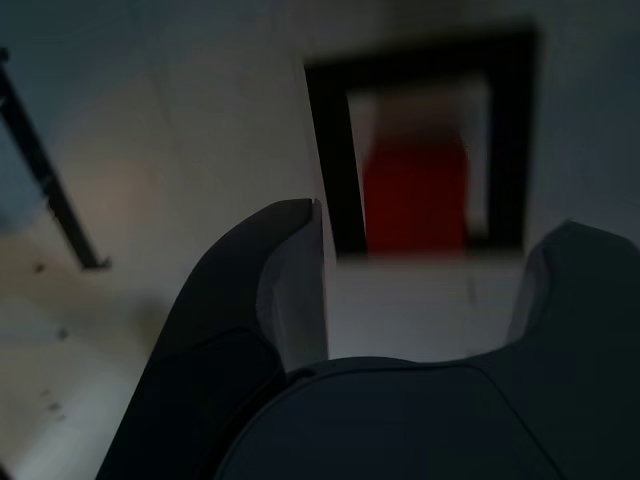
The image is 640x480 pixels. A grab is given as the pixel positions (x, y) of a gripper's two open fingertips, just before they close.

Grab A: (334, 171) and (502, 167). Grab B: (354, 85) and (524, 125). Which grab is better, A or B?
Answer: A

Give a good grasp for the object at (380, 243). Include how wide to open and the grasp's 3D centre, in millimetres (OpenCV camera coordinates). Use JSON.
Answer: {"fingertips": [[347, 196], [487, 189]], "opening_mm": 65, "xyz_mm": [46, -23, 186]}

